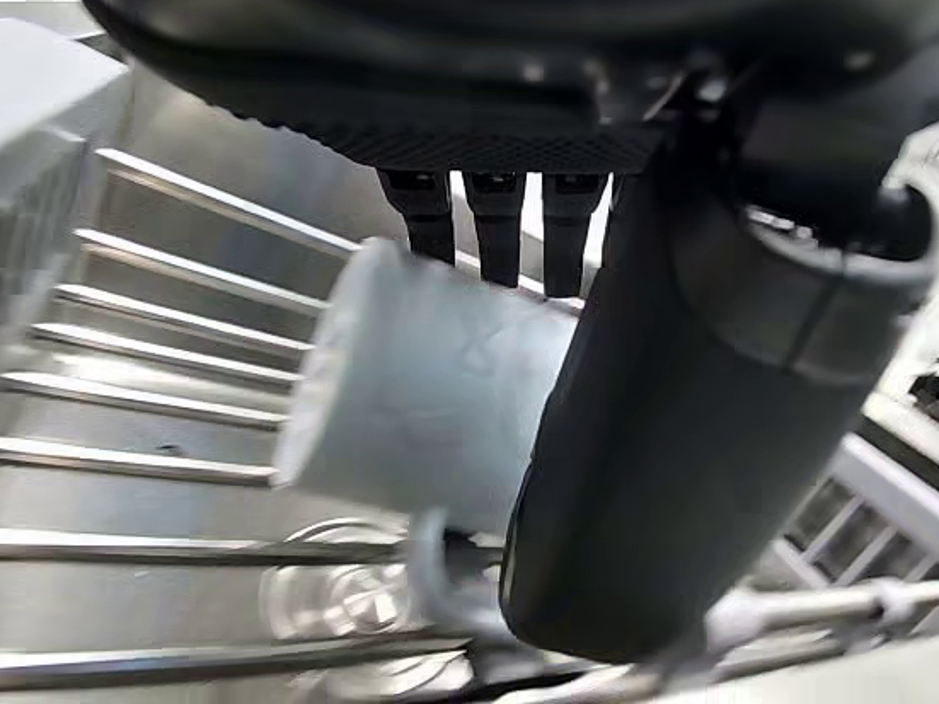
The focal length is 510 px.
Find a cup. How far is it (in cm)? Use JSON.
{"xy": [423, 398], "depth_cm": 10.9}
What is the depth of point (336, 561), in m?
0.139
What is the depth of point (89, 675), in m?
0.093
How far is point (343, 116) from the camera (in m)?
0.050
